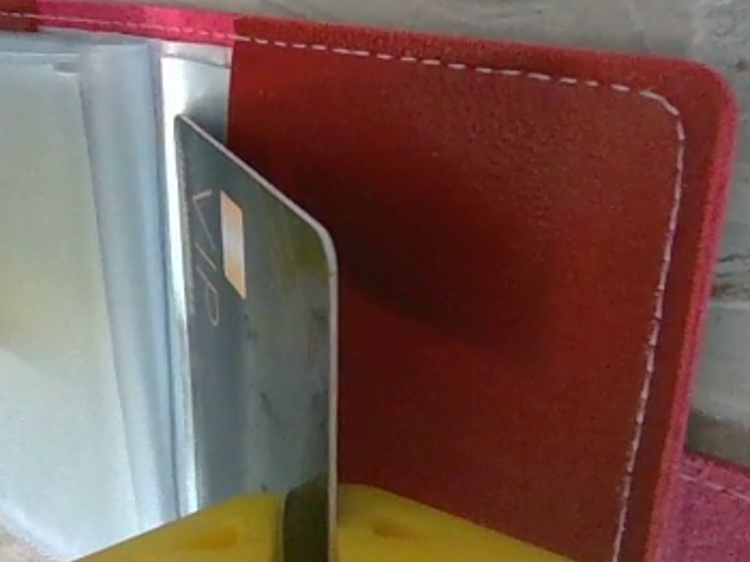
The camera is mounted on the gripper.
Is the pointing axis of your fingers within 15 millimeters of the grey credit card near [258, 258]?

no

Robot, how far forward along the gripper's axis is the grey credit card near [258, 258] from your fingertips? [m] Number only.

0.017

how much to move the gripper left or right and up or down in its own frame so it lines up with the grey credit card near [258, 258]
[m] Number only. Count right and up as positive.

-0.005, 0.025

